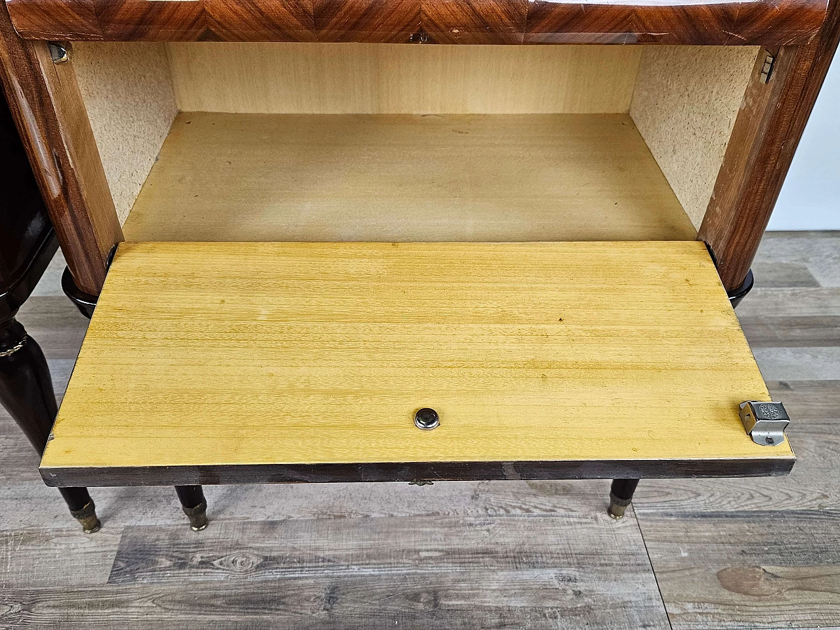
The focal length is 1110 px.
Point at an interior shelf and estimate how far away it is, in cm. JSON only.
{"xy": [405, 180], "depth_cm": 92.2}
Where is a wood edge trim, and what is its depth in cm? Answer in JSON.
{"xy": [410, 472], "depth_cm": 70.1}
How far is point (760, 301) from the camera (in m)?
1.21
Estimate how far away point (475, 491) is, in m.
0.98
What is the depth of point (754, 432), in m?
0.71
